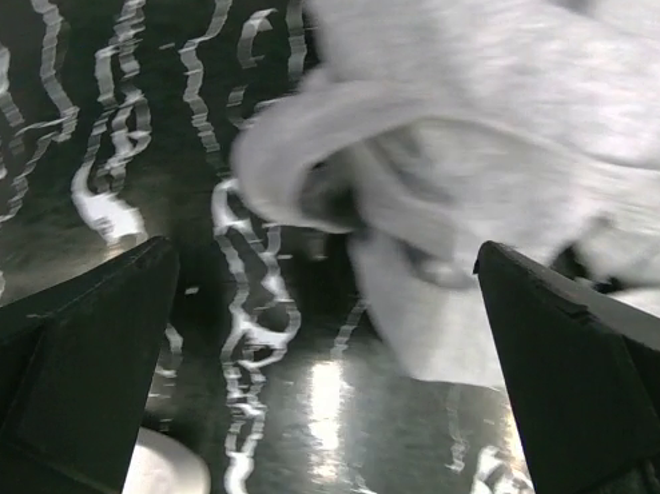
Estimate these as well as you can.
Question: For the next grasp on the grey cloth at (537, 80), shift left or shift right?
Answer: right

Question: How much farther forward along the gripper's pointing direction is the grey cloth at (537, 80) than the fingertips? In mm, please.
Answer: 62

